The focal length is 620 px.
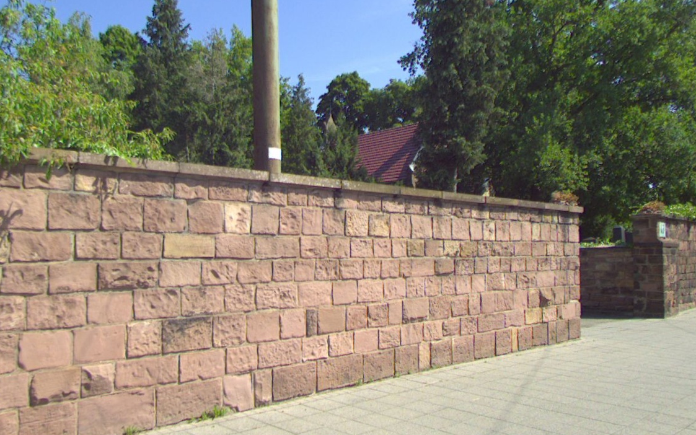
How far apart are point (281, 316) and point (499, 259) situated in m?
3.72

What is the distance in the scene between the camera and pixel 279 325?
17.4 feet

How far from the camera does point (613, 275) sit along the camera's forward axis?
14.4 m

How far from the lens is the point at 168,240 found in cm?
455

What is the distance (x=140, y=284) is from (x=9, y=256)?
94cm

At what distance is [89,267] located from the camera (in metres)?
4.06

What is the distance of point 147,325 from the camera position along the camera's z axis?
4361 millimetres

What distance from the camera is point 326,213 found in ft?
19.1

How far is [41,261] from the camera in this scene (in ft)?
12.6

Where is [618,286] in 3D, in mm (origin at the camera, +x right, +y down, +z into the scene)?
(5871, 1483, 14300)

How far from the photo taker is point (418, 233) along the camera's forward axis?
22.5ft

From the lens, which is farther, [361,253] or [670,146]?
[670,146]

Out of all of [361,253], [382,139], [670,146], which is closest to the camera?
[361,253]

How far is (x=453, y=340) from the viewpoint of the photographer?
7291mm

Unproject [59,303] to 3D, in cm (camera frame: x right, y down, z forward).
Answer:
(-192, 55, 389)

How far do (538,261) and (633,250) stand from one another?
20.8 ft

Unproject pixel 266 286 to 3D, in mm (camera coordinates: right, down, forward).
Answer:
(-708, 571, 5227)

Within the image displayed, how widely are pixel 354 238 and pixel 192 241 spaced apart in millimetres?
1900

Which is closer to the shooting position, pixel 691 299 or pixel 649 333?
pixel 649 333

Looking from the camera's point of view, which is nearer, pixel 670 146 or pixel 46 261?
pixel 46 261

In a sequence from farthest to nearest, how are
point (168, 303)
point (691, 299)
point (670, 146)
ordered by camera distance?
point (670, 146) → point (691, 299) → point (168, 303)

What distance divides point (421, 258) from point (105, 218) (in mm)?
3714

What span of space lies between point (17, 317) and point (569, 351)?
22.6 ft
